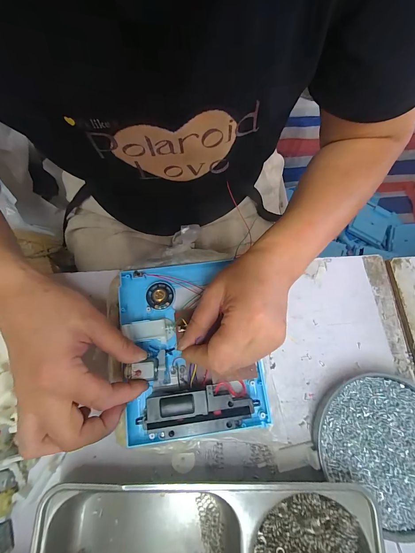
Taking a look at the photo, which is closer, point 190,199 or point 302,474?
point 302,474

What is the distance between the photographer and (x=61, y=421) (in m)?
0.179

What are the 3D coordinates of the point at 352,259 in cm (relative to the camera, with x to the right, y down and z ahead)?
(18.7, -2.3, 32.9)

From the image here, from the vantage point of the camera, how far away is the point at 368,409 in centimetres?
27.0

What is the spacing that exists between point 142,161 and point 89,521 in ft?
1.095

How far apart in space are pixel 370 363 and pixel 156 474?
0.259 m

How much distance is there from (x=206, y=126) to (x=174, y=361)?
8.35 inches

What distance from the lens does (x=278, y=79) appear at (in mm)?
189

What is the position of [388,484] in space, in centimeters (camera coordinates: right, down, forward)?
(17.4, 20.0, 24.5)

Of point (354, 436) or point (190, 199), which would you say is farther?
point (190, 199)

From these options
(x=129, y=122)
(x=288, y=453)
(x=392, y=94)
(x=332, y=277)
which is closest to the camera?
(x=129, y=122)

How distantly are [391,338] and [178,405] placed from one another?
262 mm

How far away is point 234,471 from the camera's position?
0.255 m

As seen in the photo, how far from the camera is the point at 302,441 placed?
0.265 meters

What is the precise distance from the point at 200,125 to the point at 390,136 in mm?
211

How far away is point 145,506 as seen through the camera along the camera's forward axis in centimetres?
24.4

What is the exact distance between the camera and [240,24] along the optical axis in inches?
5.97

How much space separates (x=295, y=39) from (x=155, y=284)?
0.226m

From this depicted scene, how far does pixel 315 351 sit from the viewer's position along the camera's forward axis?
29.3 centimetres

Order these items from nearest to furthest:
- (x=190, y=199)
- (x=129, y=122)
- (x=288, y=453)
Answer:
(x=129, y=122) < (x=288, y=453) < (x=190, y=199)

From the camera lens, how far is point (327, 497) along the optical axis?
22.4 cm

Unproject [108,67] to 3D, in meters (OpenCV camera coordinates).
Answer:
(-0.066, -0.139, 0.169)

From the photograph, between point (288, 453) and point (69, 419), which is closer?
point (69, 419)
